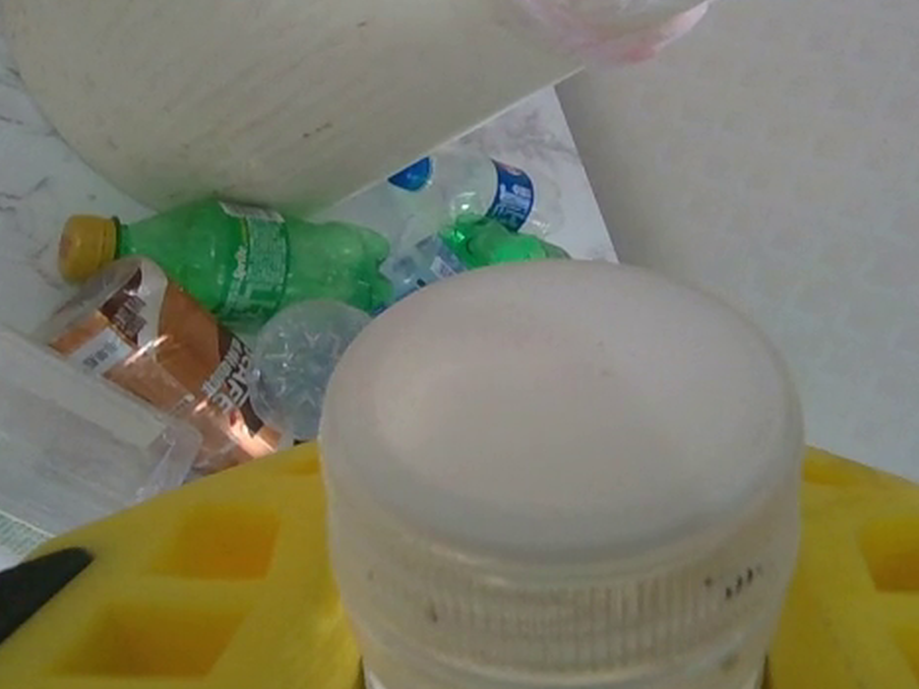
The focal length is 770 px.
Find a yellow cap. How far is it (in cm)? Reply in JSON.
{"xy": [91, 237], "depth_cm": 34.3}
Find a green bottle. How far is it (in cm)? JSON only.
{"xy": [248, 262], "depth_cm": 37.4}
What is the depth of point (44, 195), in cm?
36.6
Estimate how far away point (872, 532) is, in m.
0.068
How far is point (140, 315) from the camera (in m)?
0.315
